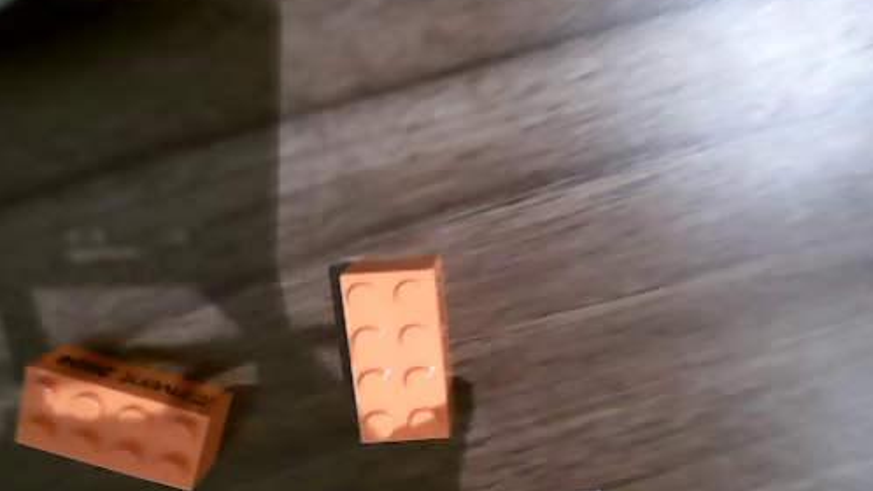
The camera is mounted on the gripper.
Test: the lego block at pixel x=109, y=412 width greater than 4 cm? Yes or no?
No.
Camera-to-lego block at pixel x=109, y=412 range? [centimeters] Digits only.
12.3
